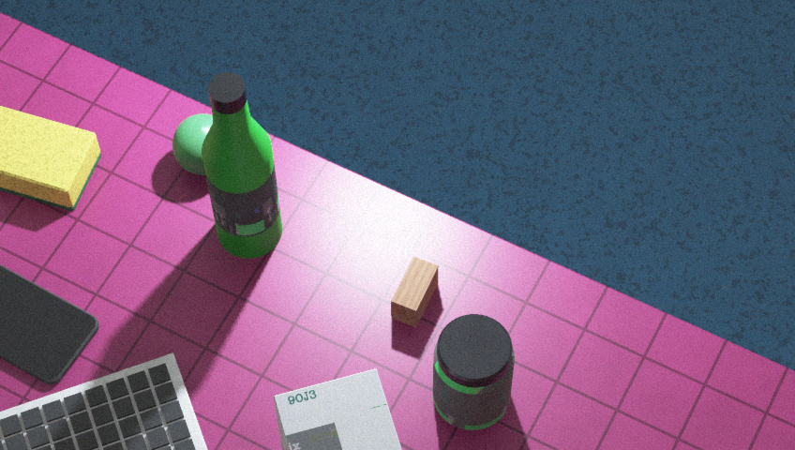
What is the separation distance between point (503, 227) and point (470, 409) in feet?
3.531

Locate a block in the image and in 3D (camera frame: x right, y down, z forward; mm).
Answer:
[414, 292], at (15, 59, 1538)

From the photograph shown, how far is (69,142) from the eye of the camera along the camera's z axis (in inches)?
63.53

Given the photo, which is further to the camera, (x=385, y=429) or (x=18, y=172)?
(x=18, y=172)

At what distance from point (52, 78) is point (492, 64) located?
1.090 metres

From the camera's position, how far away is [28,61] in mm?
1706

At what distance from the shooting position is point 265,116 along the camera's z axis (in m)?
2.624

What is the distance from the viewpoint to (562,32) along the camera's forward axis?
2.698m

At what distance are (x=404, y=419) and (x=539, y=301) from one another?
16.7 cm

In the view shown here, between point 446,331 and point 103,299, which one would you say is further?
point 103,299

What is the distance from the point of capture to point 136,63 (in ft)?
8.777

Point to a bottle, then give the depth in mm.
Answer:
[240,172], 1470 mm

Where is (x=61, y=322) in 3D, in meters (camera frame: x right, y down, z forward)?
(-0.298, 0.086, 1.554)

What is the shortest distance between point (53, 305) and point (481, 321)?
1.290 ft

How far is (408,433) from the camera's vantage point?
1.506 metres

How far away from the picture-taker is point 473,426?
4.901ft

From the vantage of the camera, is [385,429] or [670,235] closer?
[385,429]

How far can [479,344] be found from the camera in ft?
4.716

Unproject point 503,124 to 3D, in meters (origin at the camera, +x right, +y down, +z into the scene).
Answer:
(0.159, -0.151, 2.614)
